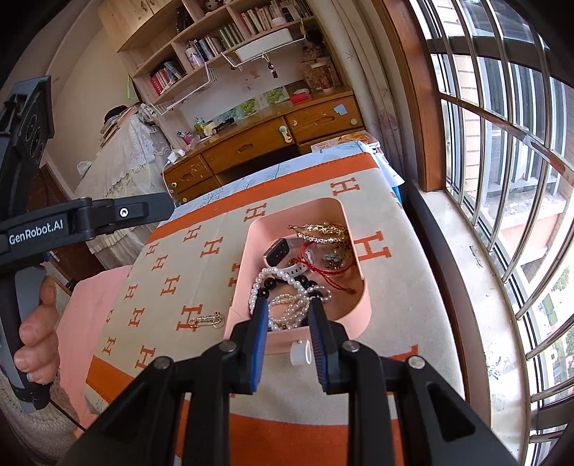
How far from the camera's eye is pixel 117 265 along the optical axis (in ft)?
5.763

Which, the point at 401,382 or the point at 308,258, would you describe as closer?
the point at 401,382

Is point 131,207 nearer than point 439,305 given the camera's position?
Yes

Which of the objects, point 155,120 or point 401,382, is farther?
point 155,120

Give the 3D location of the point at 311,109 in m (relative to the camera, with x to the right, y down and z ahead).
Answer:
(0.109, -0.618, 0.838)

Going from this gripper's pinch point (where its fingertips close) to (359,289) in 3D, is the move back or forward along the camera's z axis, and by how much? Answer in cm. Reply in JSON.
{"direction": "forward", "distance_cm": 8.6}

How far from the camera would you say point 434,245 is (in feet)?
2.318

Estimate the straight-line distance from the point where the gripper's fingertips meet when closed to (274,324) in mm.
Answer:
98

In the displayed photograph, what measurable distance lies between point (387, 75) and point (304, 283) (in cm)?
91.2

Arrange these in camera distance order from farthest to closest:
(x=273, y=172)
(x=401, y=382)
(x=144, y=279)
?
1. (x=273, y=172)
2. (x=144, y=279)
3. (x=401, y=382)

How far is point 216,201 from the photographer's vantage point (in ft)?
1.771

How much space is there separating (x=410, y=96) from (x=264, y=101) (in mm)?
1068

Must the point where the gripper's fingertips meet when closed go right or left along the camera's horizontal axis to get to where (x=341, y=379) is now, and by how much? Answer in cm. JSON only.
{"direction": "right", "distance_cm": 1.8}

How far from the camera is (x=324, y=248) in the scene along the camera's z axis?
269 mm

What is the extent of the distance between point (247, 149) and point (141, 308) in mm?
911

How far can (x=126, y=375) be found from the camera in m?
0.252

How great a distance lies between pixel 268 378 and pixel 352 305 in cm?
11.2

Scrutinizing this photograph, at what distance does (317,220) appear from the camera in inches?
11.98

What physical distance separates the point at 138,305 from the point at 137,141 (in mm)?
1296

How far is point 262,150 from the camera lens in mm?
1020

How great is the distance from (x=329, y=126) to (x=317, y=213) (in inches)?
31.21

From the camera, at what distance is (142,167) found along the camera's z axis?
117.2 centimetres

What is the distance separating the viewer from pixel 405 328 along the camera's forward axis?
0.169 meters

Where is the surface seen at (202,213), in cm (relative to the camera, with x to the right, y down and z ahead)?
(-21.7, -8.6, 52.9)

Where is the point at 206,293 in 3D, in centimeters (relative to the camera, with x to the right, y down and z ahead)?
(-12.4, 7.1, 31.4)

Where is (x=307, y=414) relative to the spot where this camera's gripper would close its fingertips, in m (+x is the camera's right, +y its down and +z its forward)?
(0.017, 0.109, 0.020)

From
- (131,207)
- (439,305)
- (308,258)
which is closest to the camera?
(131,207)
